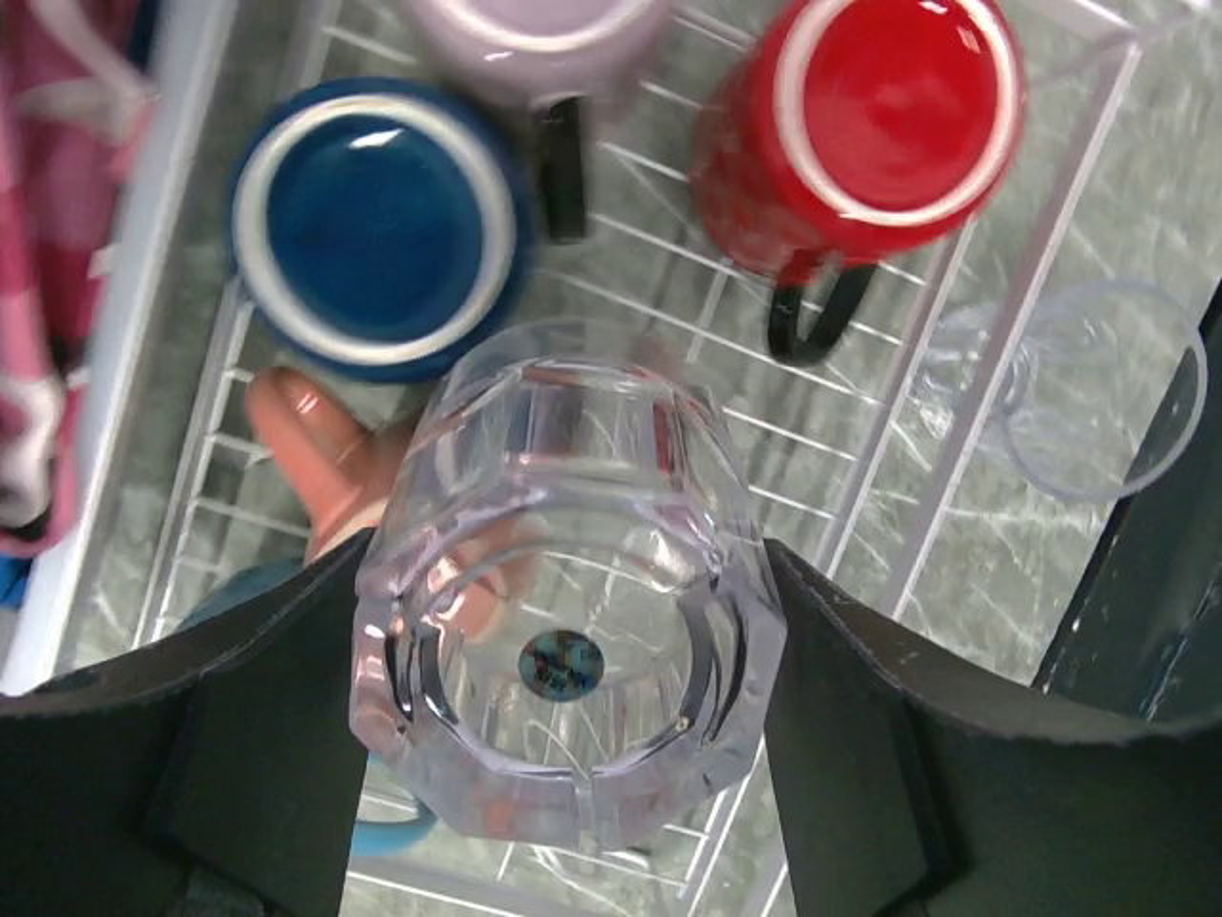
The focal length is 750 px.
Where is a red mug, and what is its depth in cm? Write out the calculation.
Position in the image: (863, 128)
Edge pixels: (754, 46), (938, 235)
Size in pixels = sqrt((938 - 754)**2 + (235 - 46)**2) = 264 px
Physical size ~ 7.6 cm
Depth = focal length * physical size / size in pixels = 750 * 7.6 / 264 = 21.6 cm
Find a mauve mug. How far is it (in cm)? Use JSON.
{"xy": [562, 62], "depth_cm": 19.7}
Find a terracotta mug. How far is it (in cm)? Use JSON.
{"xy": [340, 463], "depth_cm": 22.3}
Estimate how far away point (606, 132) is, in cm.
32.4
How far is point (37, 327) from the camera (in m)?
0.204
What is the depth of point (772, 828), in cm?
39.9
